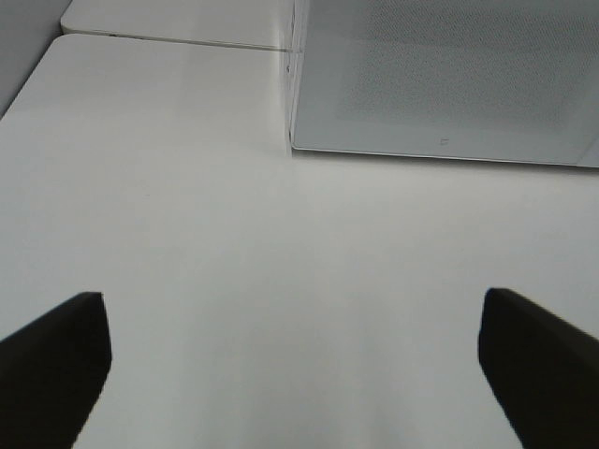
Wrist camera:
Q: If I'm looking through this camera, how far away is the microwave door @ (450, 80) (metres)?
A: 0.460 m
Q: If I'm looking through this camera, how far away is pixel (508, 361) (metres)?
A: 0.108 m
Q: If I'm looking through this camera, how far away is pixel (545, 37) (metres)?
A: 0.427 m
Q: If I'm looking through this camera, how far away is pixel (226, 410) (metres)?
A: 0.347 m
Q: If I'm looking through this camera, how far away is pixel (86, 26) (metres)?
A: 0.697 m
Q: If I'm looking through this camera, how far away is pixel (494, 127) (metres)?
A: 0.505 m
